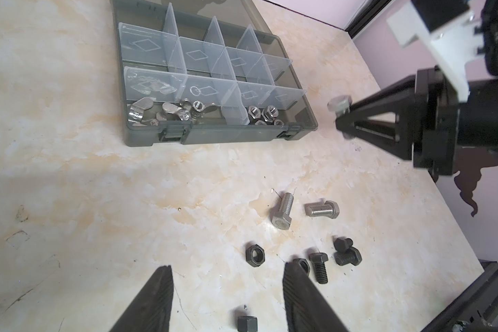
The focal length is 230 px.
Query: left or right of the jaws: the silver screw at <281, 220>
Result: Right.
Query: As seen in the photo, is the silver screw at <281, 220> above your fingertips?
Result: Yes.
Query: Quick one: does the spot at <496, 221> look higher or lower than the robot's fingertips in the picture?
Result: Higher.
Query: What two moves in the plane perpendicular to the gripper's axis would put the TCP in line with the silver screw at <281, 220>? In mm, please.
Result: Right by 77 mm and down by 128 mm.
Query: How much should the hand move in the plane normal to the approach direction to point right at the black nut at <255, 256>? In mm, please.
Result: Right by 40 mm and down by 152 mm.
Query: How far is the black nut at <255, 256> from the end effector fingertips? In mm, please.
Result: 208 mm.
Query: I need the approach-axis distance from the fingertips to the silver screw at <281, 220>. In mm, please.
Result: 168 mm.
